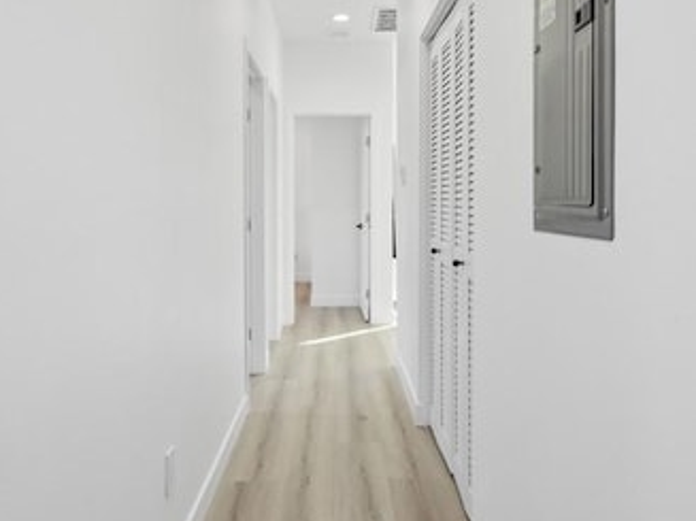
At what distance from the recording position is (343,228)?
318 inches

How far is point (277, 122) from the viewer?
19.8 ft

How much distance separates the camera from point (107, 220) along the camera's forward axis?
158cm

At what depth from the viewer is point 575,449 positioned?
1469 millimetres

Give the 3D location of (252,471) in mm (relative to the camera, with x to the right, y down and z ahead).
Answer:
(-416, 905, 3250)

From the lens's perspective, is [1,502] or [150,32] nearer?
[1,502]

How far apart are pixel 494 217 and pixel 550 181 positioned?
0.53m

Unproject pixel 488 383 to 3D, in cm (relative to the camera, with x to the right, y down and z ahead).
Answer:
(41, 36, 222)

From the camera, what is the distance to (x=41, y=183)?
122 centimetres

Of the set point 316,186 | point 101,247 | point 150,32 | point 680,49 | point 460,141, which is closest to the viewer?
point 680,49

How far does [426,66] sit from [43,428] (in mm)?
2844

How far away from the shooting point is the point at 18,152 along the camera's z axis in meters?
1.13

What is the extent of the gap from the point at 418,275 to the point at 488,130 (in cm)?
175

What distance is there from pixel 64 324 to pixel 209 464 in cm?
167

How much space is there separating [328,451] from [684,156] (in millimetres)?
2765

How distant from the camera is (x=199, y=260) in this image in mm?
2599

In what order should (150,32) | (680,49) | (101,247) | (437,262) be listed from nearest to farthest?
1. (680,49)
2. (101,247)
3. (150,32)
4. (437,262)

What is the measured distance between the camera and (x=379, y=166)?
676 centimetres

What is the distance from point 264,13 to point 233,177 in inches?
74.0

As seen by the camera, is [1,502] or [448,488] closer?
[1,502]

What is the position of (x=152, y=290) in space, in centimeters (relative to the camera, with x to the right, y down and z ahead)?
(-52, 8, 194)

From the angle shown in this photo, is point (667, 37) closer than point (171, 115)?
Yes

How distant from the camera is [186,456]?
243 cm
